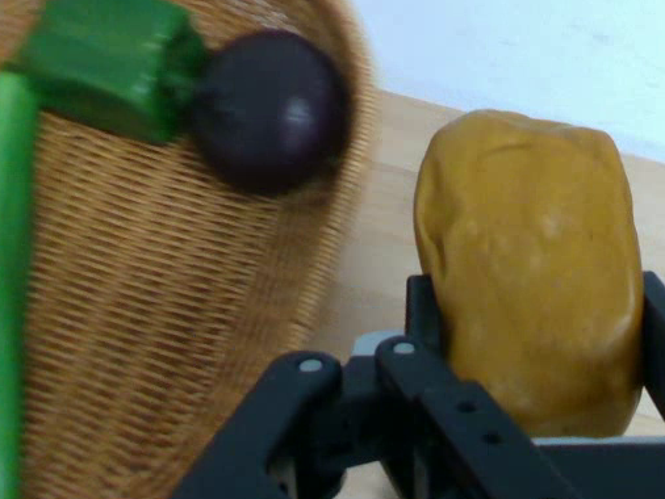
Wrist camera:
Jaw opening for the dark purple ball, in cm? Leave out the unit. 7.9
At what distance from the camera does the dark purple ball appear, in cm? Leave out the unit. 37.0
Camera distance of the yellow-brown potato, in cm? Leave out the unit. 16.8
